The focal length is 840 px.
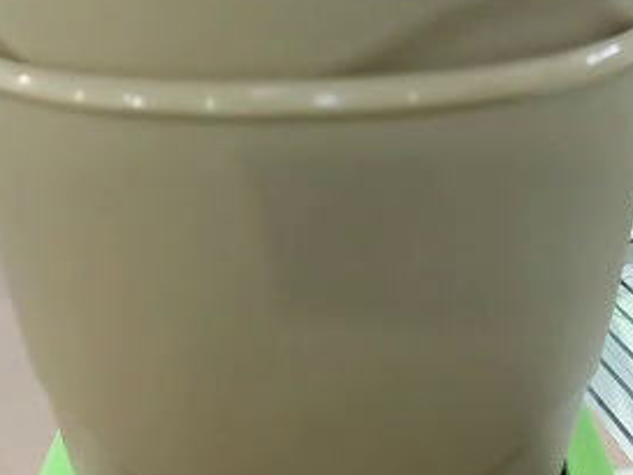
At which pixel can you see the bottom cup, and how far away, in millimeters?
(304, 362), 72 millimeters

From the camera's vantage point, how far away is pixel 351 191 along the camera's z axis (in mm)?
62

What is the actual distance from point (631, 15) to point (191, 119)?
3.8 centimetres

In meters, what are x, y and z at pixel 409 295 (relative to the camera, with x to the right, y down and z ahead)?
(0.008, 0.005, 0.068)

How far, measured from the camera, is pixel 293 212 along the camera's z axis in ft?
0.21

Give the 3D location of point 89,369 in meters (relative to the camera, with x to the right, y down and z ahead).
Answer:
(-0.022, 0.013, 0.078)

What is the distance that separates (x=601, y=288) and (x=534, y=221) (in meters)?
0.02

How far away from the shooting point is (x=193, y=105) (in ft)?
0.19

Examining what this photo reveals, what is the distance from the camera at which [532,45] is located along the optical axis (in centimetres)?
6.1

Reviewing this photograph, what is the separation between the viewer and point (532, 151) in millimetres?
63

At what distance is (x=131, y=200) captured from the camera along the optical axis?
0.06 metres

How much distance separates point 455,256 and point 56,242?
0.03m

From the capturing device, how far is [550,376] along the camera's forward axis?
0.08 m

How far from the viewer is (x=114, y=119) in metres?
0.06

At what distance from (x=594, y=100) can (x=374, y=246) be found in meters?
0.02
